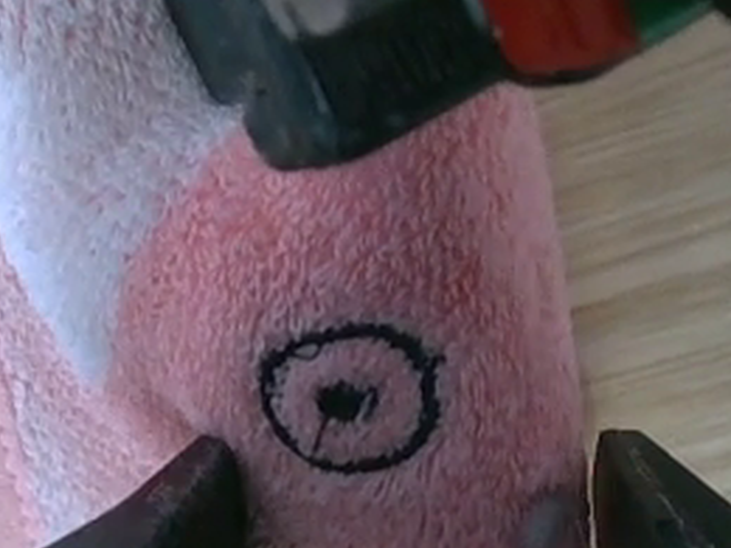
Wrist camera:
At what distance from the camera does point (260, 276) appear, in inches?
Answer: Around 5.1 in
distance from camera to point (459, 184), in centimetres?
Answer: Around 12.8 cm
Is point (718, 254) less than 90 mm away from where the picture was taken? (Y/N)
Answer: N
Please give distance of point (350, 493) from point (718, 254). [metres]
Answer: Around 0.061 m
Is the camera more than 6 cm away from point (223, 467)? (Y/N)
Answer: Y
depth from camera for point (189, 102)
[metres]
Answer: Around 0.131 m
